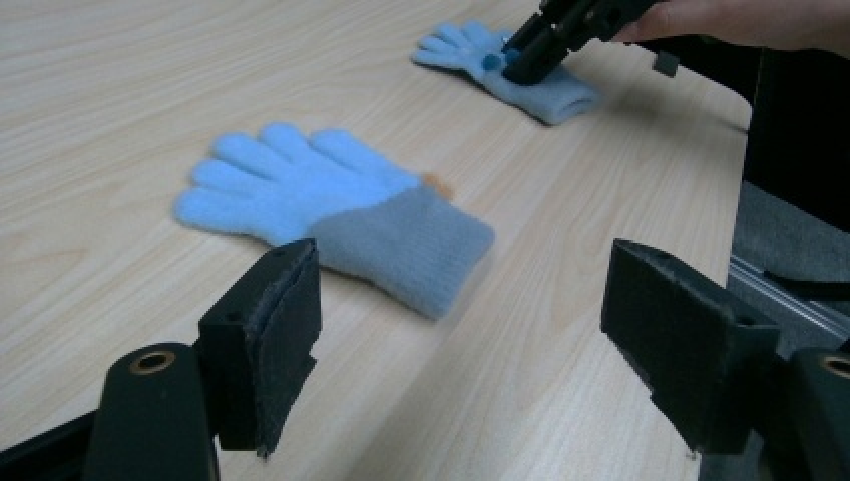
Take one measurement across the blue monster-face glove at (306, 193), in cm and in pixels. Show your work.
Real size ~ 13.1 cm
Edge pixels: (213, 158), (478, 258)
Size in pixels = sqrt((478 - 213)**2 + (258 - 158)**2) = 283 px
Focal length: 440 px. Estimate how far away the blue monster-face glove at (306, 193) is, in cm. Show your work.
Distance = focal length * real size / size in pixels = 440 * 13.1 / 283 = 20.4 cm
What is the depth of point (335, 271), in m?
0.183
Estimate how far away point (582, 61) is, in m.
0.367
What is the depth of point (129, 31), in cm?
25.8
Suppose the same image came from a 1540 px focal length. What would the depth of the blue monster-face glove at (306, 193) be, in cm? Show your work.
Distance = focal length * real size / size in pixels = 1540 * 13.1 / 283 = 71.3 cm
